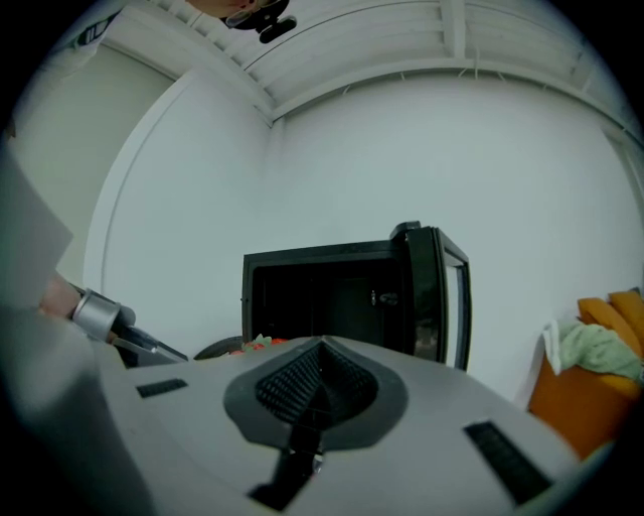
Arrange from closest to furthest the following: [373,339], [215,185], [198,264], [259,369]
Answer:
[259,369] < [373,339] < [198,264] < [215,185]

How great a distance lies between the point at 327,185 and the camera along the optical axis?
95.7 centimetres

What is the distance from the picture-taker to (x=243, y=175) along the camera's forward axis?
1.02 metres

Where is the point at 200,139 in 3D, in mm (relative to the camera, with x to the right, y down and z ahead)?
(-814, -790, 686)

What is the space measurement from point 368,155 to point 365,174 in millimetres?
163

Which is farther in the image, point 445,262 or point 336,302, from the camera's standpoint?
point 336,302

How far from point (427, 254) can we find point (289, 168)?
1262 mm

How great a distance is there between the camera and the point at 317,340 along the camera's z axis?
0.10 meters

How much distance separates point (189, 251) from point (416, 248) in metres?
0.99

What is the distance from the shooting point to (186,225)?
663 mm

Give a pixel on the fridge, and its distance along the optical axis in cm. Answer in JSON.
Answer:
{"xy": [331, 293], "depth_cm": 56.9}

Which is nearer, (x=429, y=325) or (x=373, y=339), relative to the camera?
(x=429, y=325)

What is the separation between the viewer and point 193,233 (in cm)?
70.0

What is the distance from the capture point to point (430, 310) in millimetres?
167

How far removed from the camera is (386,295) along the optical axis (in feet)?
0.88

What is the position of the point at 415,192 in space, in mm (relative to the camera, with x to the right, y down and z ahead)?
(510, -368, 738)

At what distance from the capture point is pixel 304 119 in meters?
1.20

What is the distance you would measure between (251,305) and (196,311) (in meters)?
0.66
